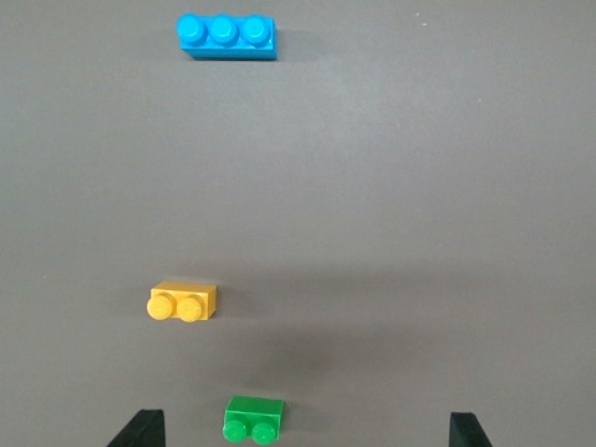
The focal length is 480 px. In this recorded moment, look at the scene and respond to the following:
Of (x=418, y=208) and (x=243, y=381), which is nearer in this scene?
(x=418, y=208)

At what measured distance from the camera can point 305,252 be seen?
0.554 m

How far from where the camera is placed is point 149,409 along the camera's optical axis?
587mm

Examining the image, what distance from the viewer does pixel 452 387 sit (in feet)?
1.831

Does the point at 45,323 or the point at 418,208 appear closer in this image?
the point at 418,208

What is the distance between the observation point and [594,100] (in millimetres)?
513

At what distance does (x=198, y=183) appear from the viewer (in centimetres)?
55.4

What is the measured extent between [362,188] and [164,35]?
27.1 cm

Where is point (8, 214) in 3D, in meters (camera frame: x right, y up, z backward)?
(-0.326, 0.009, -0.572)

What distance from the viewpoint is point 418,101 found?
1.729 ft

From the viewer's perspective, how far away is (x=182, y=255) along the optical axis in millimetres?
564

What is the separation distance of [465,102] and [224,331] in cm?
37.9

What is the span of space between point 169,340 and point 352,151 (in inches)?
12.05

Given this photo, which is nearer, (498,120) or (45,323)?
(498,120)

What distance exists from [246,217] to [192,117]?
124mm

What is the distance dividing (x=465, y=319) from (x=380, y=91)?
27.9cm

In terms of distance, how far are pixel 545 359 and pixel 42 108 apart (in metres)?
0.643

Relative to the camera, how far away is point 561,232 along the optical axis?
530 mm

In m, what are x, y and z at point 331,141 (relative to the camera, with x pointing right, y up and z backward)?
(0.038, 0.091, -0.538)

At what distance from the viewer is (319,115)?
1.760 ft

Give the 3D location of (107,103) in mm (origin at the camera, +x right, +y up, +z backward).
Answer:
(-207, 130, -551)
